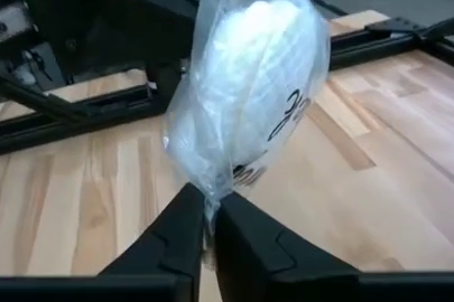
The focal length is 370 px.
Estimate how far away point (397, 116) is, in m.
0.409
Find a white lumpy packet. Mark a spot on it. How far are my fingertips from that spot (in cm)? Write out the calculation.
Where the fingertips would meet: pixel (212, 203), depth ≈ 10.9 cm
White lumpy packet: pixel (250, 86), depth ≈ 10.2 cm
Ahead = object depth - fingertip depth = 10.2 - 10.9 = -0.7 cm
Right of the fingertips ≈ 1.0 cm
Down from the fingertips ≈ -3.4 cm
Total distance = √(ahead² + right² + down²) = √((-0.7)² + 1.0² + (-3.4)²) = 3.6 cm
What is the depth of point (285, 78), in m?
0.105
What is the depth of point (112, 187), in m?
0.414
